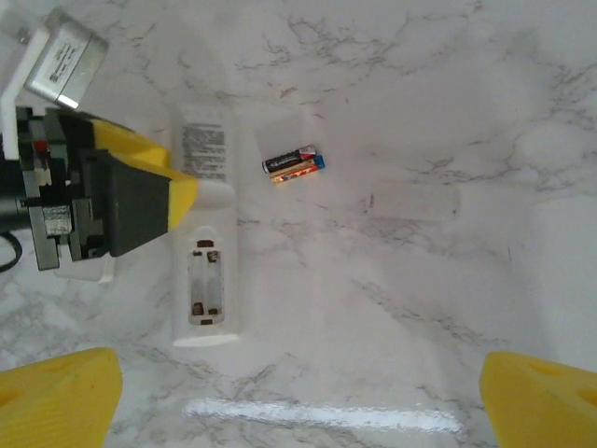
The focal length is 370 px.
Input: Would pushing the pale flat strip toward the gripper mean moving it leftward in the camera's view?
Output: Yes.
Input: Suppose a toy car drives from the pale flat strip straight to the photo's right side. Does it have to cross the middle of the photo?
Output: No.
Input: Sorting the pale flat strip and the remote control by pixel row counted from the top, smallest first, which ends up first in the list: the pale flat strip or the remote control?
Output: The pale flat strip.
